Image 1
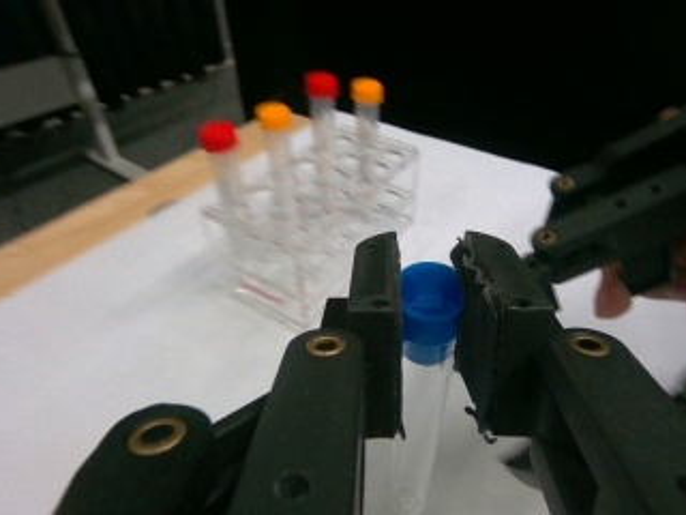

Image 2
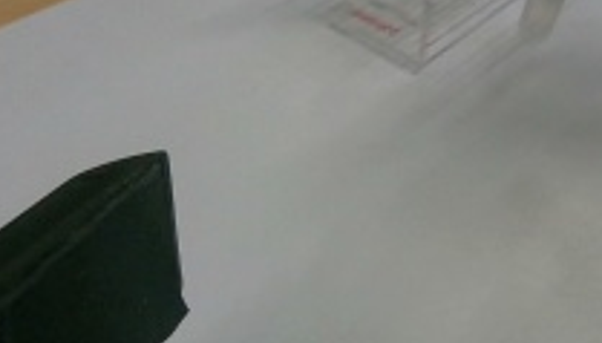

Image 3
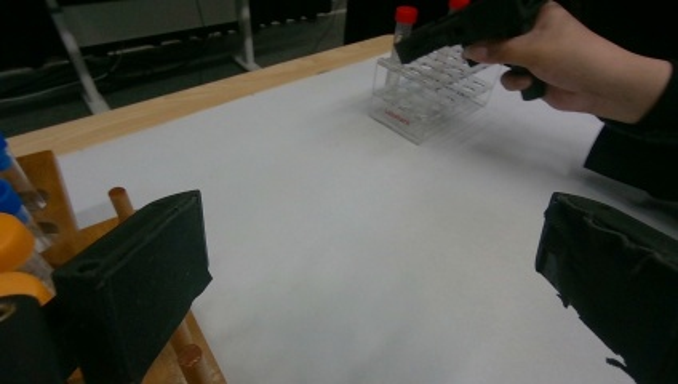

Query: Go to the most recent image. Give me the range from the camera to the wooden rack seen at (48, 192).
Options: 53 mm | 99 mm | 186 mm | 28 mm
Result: 186 mm
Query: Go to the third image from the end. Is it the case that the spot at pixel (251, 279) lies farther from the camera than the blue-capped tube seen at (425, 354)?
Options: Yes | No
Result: Yes
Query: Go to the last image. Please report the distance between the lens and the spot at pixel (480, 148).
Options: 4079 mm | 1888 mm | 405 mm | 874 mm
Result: 405 mm
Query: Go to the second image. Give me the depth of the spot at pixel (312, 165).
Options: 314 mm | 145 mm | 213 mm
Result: 314 mm
